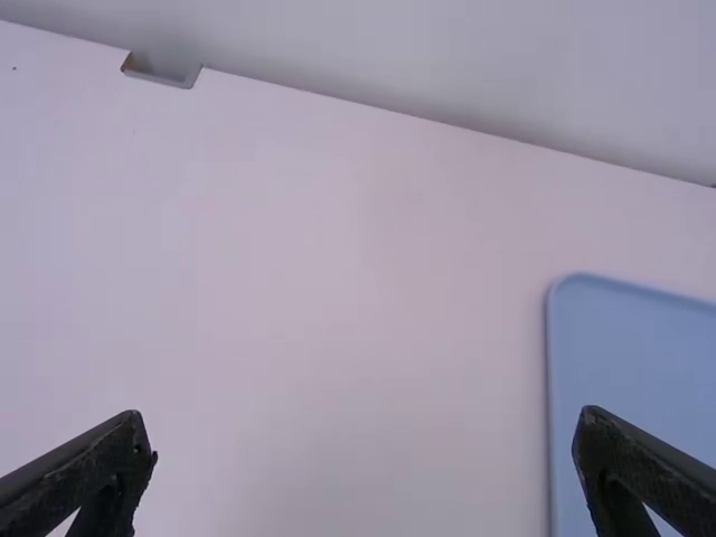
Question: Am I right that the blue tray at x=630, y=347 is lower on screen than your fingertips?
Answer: No.

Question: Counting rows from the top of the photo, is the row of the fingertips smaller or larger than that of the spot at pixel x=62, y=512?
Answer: The row number is smaller for the fingertips.

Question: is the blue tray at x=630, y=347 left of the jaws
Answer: No.

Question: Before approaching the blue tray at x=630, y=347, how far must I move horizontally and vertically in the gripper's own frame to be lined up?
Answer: Move 20.8 cm right and 12.6 cm down.

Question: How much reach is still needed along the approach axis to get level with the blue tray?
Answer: 20.9 cm more.

